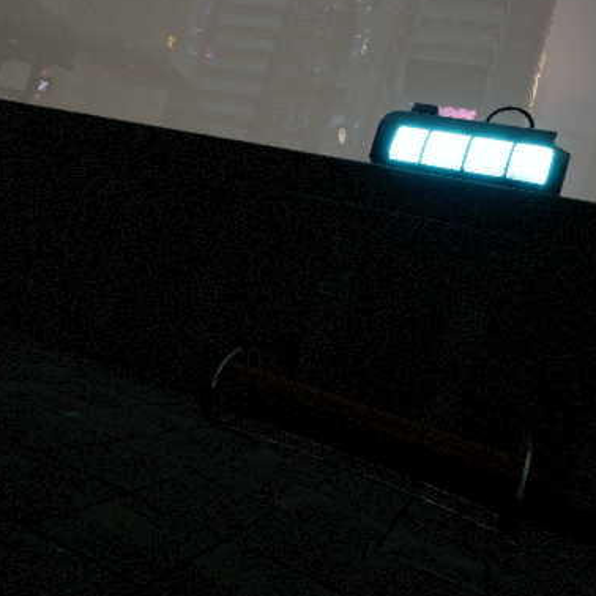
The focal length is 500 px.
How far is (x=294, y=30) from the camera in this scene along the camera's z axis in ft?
226

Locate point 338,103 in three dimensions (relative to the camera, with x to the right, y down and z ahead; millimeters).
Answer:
(5539, -25219, 66498)

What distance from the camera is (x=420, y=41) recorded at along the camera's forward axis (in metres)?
57.2

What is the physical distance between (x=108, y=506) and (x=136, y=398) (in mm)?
1662

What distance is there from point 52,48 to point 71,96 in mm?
29257

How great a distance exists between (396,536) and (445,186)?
2320 millimetres

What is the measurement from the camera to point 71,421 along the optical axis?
7.98 ft

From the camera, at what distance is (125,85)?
242 ft

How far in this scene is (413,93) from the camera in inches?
2331

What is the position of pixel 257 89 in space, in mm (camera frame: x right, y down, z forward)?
(-4783, -26431, 65858)

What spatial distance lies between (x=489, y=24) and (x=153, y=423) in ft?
210

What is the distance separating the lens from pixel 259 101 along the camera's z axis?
6693cm

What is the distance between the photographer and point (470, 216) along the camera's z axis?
3336 mm

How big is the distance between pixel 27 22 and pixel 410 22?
43042mm

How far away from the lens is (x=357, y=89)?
64102 mm

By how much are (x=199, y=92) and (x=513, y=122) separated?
136 feet

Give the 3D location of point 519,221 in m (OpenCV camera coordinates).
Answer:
(1.46, -0.50, 3.21)

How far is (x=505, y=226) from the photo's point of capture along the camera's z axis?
3.24 metres
